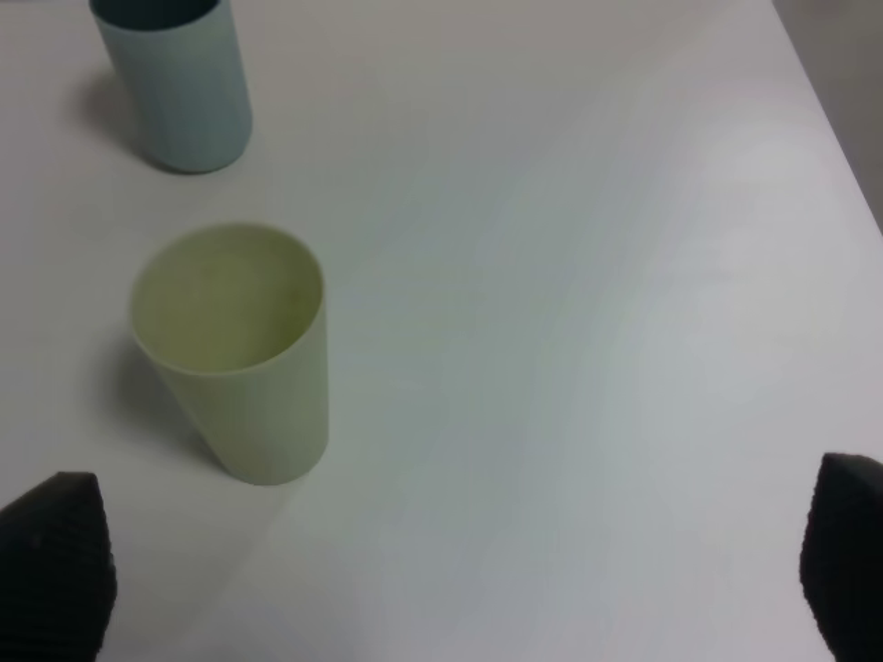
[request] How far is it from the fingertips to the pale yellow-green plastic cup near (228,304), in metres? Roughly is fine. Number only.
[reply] 0.27
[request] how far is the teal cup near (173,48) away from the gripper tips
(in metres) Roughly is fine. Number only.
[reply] 0.38
